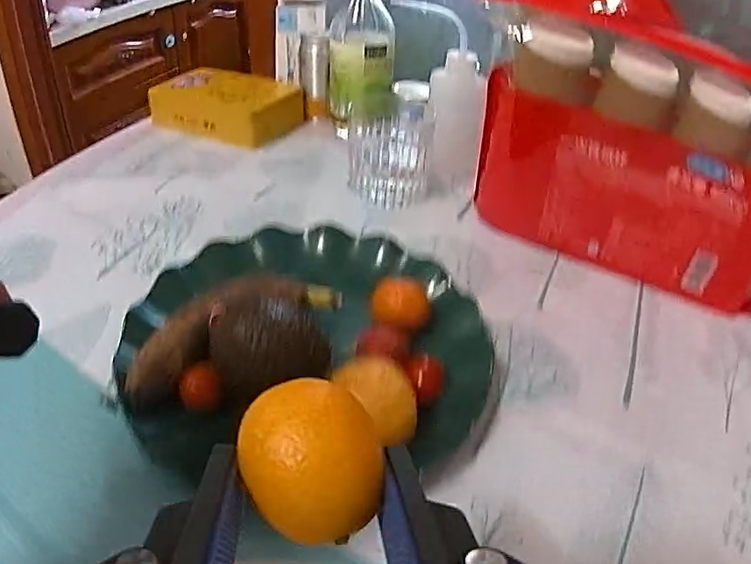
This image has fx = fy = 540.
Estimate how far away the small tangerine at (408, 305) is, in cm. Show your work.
Actual size ≈ 4.0 cm
Endpoints: (371, 293), (429, 312)
Size in the image = √((429 - 371)² + (312 - 293)²) = 61 px
Distance from the camera = focal length × actual size / size in the image = 540 × 4.0 / 61 = 35.4 cm
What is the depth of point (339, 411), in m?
0.113
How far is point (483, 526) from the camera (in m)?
0.270
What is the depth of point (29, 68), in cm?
106.6
